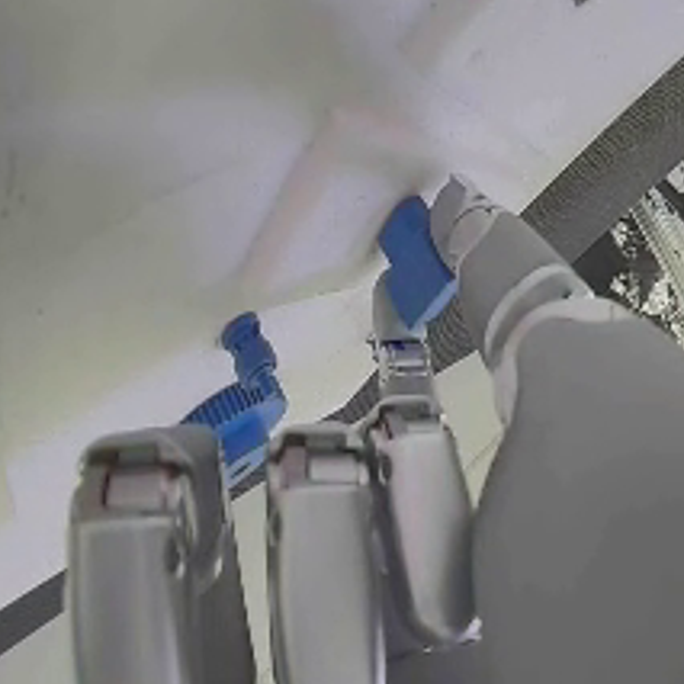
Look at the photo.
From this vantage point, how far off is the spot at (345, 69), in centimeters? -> 8.6 centimeters
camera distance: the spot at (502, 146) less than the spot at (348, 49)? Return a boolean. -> false
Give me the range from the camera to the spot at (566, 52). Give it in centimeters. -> 11.1 centimeters
